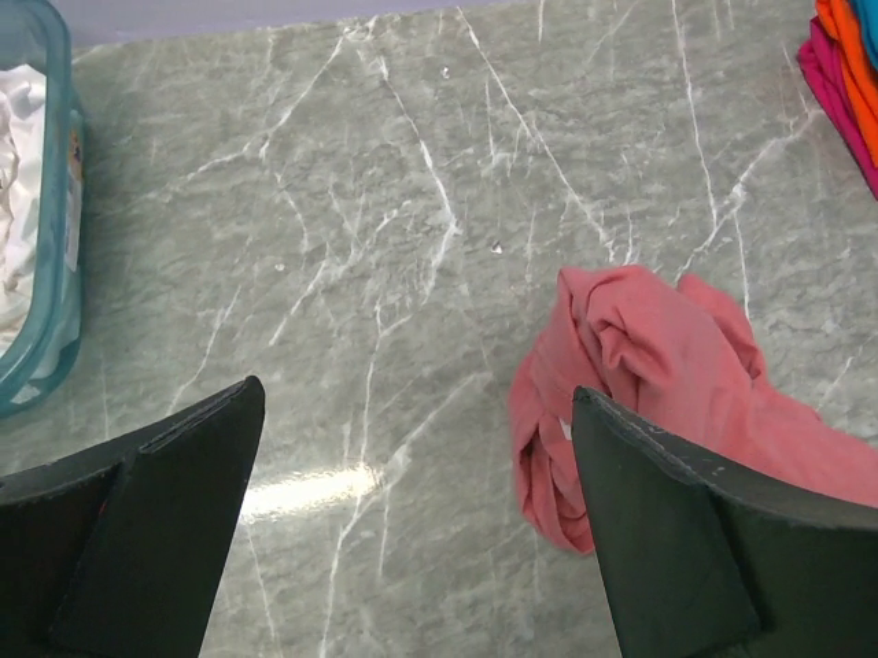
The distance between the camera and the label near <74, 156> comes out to 40.0 cm.
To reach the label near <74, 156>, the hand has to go left.
